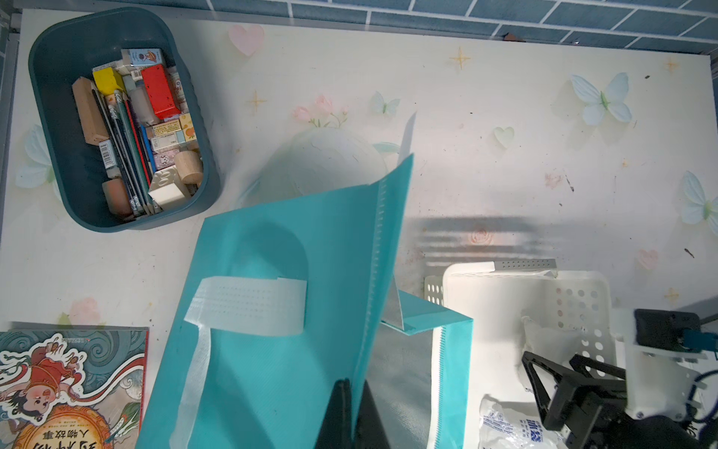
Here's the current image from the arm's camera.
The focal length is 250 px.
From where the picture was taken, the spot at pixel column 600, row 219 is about 40 cm away.
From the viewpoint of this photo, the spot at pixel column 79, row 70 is 33 cm away.
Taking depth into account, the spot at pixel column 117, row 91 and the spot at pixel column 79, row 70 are 6 cm apart.
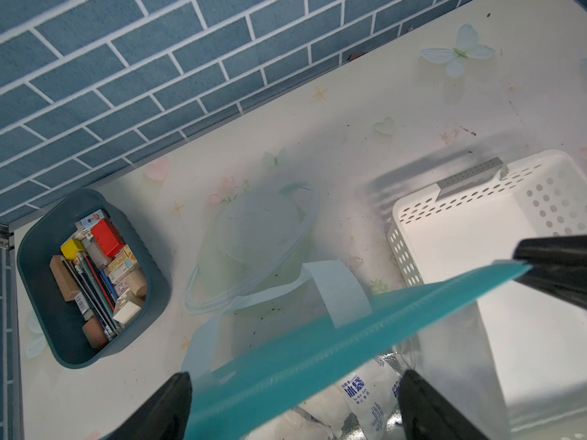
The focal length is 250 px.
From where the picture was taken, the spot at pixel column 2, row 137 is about 38 cm away.
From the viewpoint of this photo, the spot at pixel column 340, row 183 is 41 cm away.
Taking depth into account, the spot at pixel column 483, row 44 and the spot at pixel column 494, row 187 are 28 cm apart.
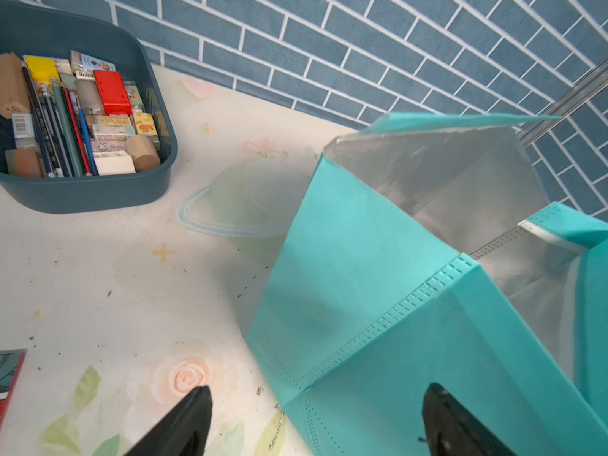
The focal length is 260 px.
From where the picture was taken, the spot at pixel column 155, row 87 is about 34 cm away.
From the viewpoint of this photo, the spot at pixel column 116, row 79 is 36 cm away.
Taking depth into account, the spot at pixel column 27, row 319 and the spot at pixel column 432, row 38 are 69 cm apart.
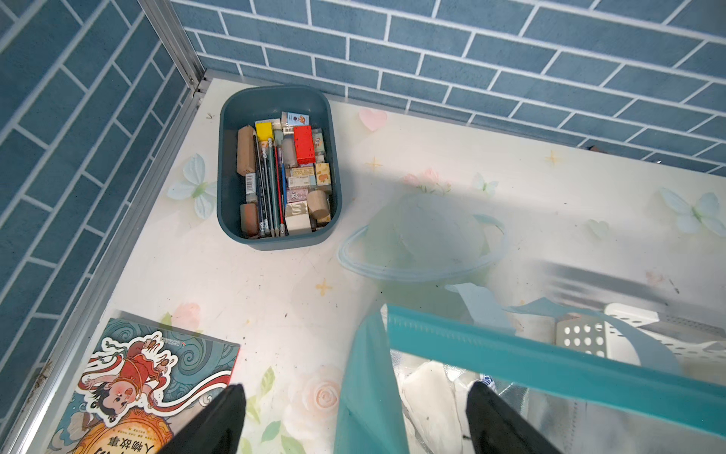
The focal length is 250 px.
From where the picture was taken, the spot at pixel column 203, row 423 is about 7 cm away.
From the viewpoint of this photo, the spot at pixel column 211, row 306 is 35 cm away.
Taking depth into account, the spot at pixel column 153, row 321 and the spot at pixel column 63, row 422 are 13 cm apart.
